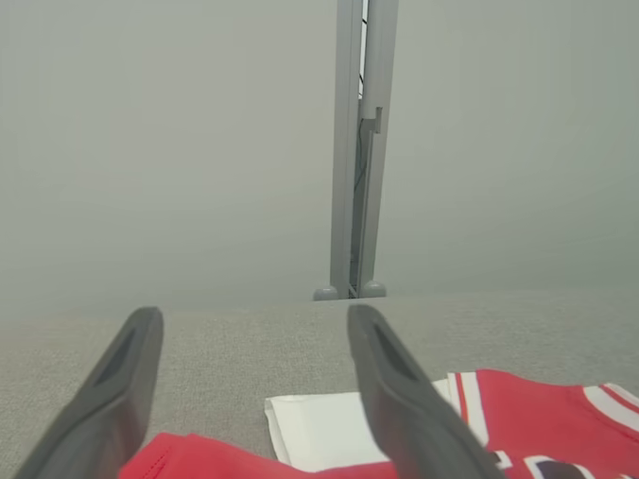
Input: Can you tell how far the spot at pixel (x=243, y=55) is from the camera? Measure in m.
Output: 0.60 m.
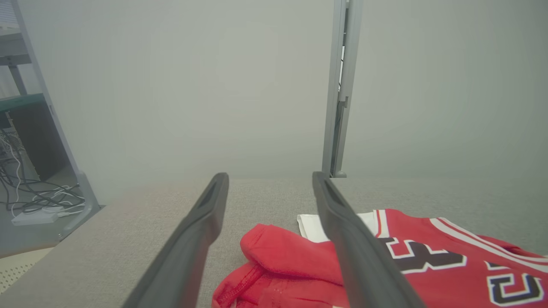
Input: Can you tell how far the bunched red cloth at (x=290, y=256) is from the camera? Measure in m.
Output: 0.20 m.
